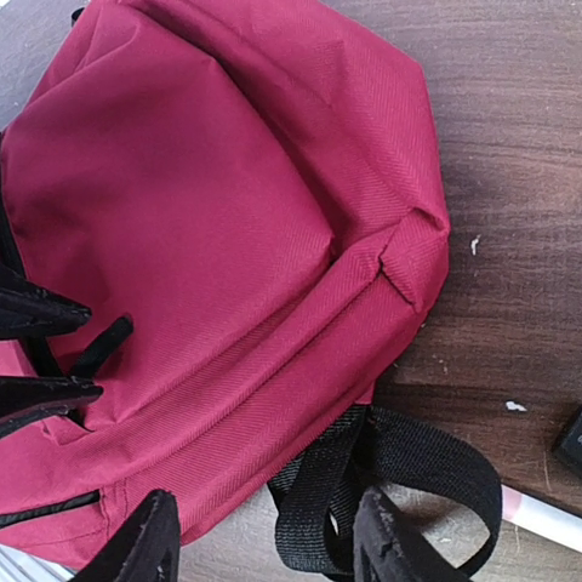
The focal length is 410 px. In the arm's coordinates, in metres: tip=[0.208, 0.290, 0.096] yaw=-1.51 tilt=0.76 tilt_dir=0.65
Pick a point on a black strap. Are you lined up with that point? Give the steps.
Black strap: pixel (395, 448)
Where the gripper would land if lowered vertically: (330, 466)
Offset right in the image ≈ 0.022 m
Offset up in the image ≈ 0.006 m
Image right, in the arm's axes = (cos(yaw), sin(yaw)) = (cos(-1.51), sin(-1.51)) = (0.061, -0.998)
Image up, in the arm's axes = (-sin(yaw), cos(yaw)) = (0.998, 0.061)
Move = offset right × image right + offset up × image up = 0.022 × (0.061, -0.998) + 0.006 × (0.998, 0.061) = (0.007, -0.022) m
Target = tip + move = (0.208, 0.290) + (0.007, -0.022) = (0.215, 0.268) m
Distance to move = √(0.007² + (-0.022)²) = 0.023 m
Lined up (within 0.02 m)? 0.023 ≥ 0.02, so no
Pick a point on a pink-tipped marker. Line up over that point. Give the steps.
Pink-tipped marker: pixel (525, 512)
Where the gripper would land if lowered vertically: (330, 466)
Offset right in the image ≈ 0.073 m
Offset up in the image ≈ -0.029 m
Image right, in the arm's axes = (cos(yaw), sin(yaw)) = (cos(-1.51), sin(-1.51)) = (0.061, -0.998)
Image up, in the arm's axes = (-sin(yaw), cos(yaw)) = (0.998, 0.061)
Move = offset right × image right + offset up × image up = 0.073 × (0.061, -0.998) + (-0.029) × (0.998, 0.061) = (-0.024, -0.075) m
Target = tip + move = (0.208, 0.290) + (-0.024, -0.075) = (0.184, 0.215) m
Distance to move = √((-0.024)² + (-0.075)²) = 0.079 m
Lined up to begin with (within 0.02 m)? 0.079 ≥ 0.02, so no
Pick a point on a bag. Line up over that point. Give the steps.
Bag: pixel (221, 176)
Where the gripper would land if lowered vertically: (330, 466)
Offset right in the image ≈ -0.036 m
Offset up in the image ≈ 0.112 m
Image right, in the arm's axes = (cos(yaw), sin(yaw)) = (cos(-1.51), sin(-1.51)) = (0.061, -0.998)
Image up, in the arm's axes = (-sin(yaw), cos(yaw)) = (0.998, 0.061)
Move = offset right × image right + offset up × image up = -0.036 × (0.061, -0.998) + 0.112 × (0.998, 0.061) = (0.110, 0.043) m
Target = tip + move = (0.208, 0.290) + (0.110, 0.043) = (0.318, 0.333) m
Distance to move = √(0.110² + 0.043²) = 0.118 m
Lined up to begin with (within 0.02 m)? 0.118 ≥ 0.02, so no
